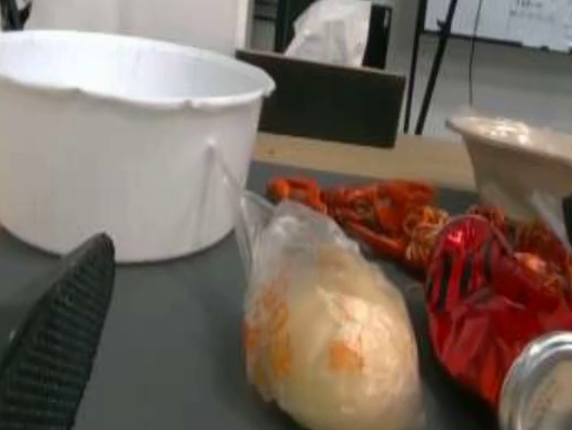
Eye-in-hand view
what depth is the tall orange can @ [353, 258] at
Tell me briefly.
I can't see the tall orange can here.
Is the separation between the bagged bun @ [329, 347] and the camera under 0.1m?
nope
